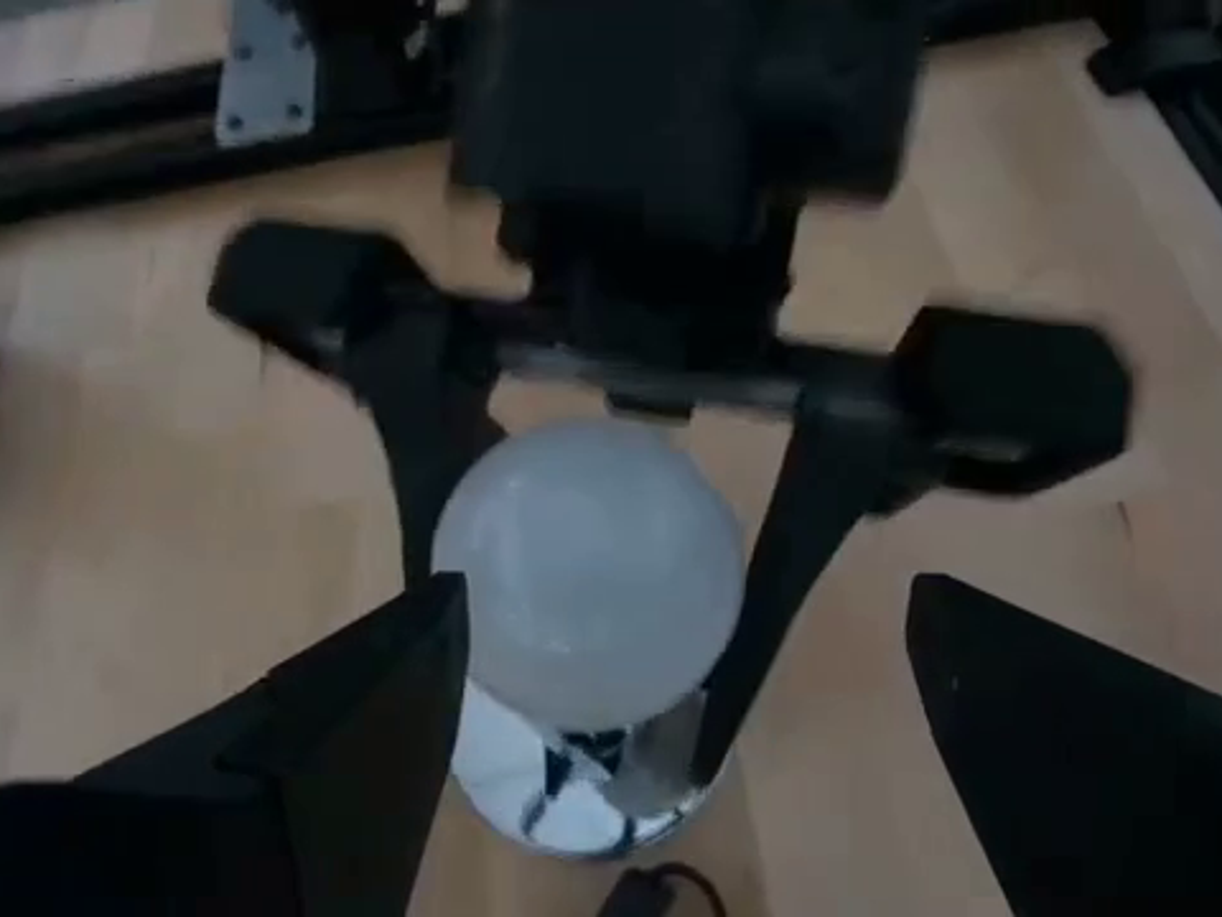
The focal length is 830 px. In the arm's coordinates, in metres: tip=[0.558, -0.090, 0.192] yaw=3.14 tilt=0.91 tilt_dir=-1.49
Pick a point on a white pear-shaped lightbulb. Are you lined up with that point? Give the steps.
White pear-shaped lightbulb: at (591, 592)
Where the gripper would land if lowered vertically: (693, 687)
Error right in the image ≈ -0.016 m
Error up in the image ≈ 0.013 m
Image right, in the arm's axes = (cos(yaw), sin(yaw)) = (cos(3.14), sin(3.14)) = (-1.000, 0.002)
Image up, in the arm's axes = (-sin(yaw), cos(yaw)) = (-0.002, -1.000)
Move = error right × image right + error up × image up = -0.016 × (-1.000, 0.002) + 0.013 × (-0.002, -1.000) = (0.016, -0.013) m
Goal = tip + move = (0.558, -0.090) + (0.016, -0.013) = (0.574, -0.103) m
Distance to move = √(0.016² + (-0.013)²) = 0.021 m
Lined up (within 0.02 m)? 0.021 ≥ 0.02, so no
